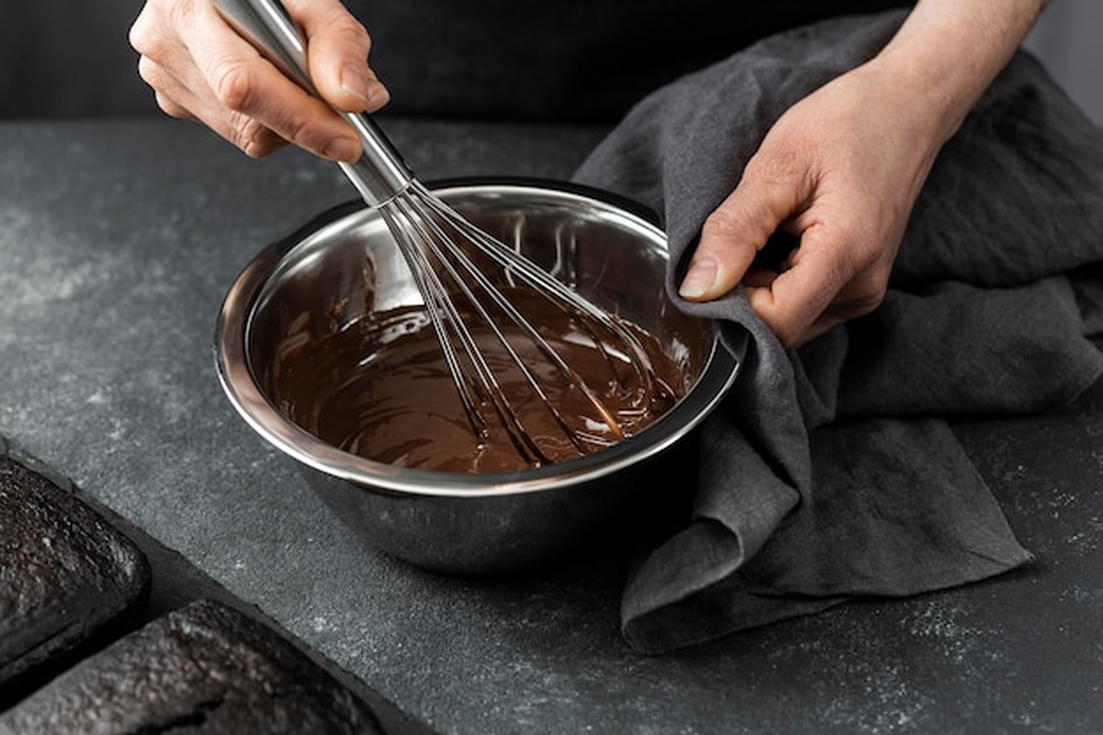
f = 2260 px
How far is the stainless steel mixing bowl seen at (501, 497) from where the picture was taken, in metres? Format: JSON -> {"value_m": 0.814}
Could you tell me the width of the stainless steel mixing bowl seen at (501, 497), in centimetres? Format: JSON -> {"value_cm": 19.5}
